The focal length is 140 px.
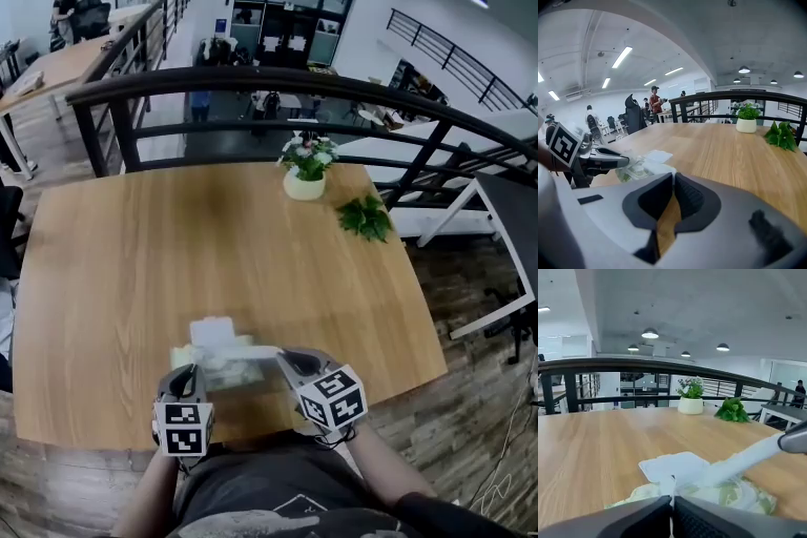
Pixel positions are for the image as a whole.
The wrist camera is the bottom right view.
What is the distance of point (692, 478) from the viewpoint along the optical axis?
0.15 meters

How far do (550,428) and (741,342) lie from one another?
20.933ft

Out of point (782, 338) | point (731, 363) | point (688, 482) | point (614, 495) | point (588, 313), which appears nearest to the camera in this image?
point (688, 482)

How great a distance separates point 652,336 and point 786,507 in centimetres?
464.9

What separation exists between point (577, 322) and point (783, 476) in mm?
5598

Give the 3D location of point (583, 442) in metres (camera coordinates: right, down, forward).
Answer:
(-0.242, 0.099, 0.319)

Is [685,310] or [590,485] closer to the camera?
[590,485]

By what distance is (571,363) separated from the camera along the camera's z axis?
0.67 metres

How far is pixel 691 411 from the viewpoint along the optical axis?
2.172 feet

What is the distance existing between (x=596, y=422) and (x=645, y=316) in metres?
5.14

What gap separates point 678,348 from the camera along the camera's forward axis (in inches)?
264.98

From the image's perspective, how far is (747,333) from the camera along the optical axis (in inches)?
192.30

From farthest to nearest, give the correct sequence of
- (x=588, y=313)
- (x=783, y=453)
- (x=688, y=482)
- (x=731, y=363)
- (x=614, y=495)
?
(x=731, y=363)
(x=588, y=313)
(x=783, y=453)
(x=614, y=495)
(x=688, y=482)

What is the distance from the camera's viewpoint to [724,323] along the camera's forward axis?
4.75 metres

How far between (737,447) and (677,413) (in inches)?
14.09

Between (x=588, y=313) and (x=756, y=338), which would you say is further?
(x=756, y=338)

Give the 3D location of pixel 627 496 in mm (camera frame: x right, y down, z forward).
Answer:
(-71, 141, 171)

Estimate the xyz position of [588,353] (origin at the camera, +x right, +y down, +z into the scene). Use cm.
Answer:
(-296.9, -191.0, 448.3)

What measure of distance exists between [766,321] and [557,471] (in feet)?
19.59

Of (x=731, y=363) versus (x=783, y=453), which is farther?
(x=731, y=363)

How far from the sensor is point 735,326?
188.77 inches

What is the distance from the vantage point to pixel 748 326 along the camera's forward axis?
464.9 cm

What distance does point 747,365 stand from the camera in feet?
17.66
